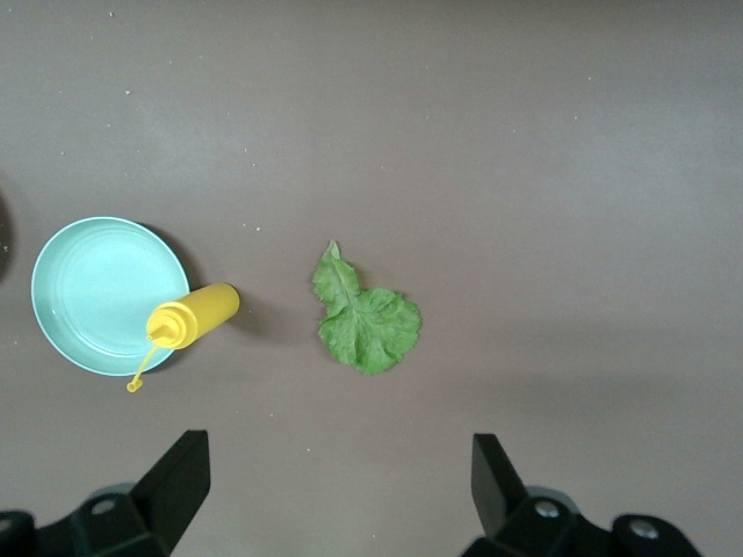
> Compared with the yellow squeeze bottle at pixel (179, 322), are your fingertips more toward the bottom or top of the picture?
bottom
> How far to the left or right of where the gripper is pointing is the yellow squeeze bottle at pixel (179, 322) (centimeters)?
16.8 left
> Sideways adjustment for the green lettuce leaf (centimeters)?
0.9 right
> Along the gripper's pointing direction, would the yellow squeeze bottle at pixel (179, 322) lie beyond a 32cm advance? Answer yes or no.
no
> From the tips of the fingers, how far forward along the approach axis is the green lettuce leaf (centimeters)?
38.8
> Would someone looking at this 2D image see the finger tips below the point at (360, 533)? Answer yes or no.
no
